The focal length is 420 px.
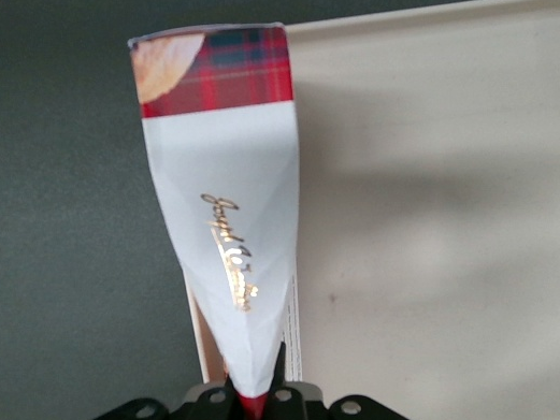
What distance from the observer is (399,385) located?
215 millimetres

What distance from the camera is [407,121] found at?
0.664 ft

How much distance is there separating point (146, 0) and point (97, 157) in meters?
0.077

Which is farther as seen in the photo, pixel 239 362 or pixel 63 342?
pixel 63 342

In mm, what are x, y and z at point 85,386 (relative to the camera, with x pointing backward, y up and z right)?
(-216, -92, -102)

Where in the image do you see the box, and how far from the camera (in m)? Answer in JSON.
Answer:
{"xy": [226, 210], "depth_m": 0.107}

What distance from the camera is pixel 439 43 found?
7.85 inches

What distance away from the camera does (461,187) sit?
8.11 inches

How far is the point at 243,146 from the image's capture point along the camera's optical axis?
106 millimetres

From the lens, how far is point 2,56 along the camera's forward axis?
200mm

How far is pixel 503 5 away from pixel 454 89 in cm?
4.4

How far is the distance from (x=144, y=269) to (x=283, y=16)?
0.459 feet

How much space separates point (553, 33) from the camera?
200mm

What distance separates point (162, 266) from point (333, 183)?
95 mm

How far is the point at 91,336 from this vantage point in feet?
0.699

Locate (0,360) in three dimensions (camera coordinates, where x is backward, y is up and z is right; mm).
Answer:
(-214, -78, -144)

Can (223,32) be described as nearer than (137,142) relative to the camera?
Yes

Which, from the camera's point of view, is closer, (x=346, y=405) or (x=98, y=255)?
(x=346, y=405)
